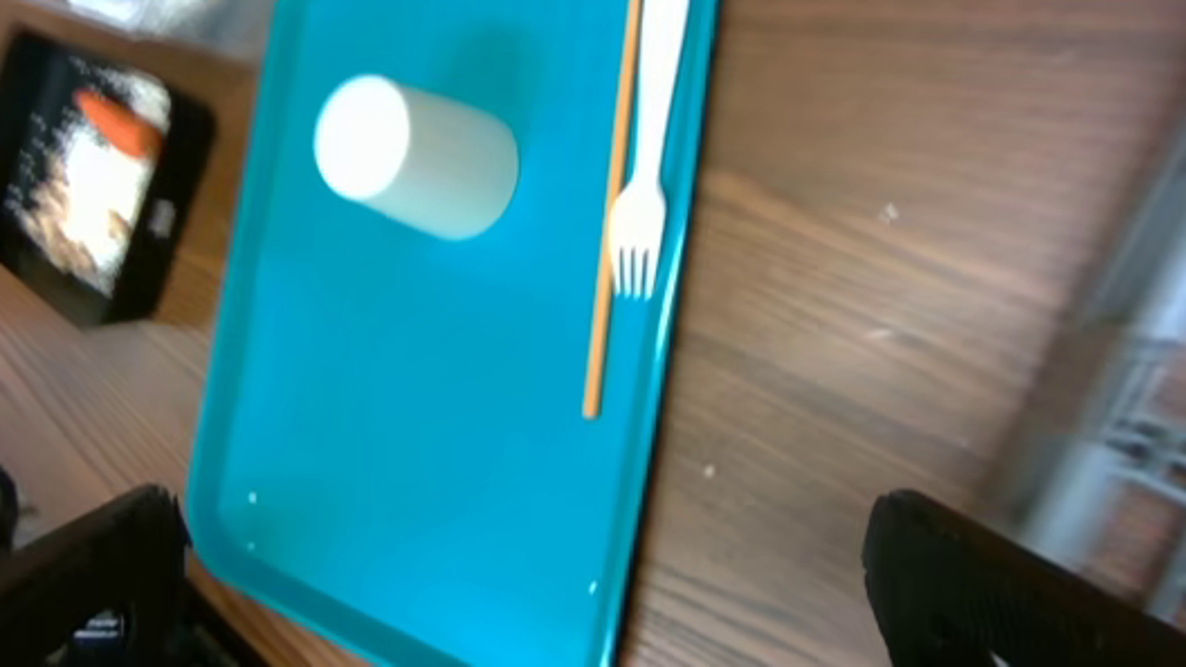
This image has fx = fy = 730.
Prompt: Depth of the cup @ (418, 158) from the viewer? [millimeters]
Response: 331 mm.

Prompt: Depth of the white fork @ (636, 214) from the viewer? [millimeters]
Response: 348 mm.

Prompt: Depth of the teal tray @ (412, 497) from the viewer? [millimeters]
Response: 400 mm.

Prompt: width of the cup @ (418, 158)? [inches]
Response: 2.4 in.

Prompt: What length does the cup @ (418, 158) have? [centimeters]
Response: 10.2 cm.

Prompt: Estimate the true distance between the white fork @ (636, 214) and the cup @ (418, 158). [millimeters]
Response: 106 mm.

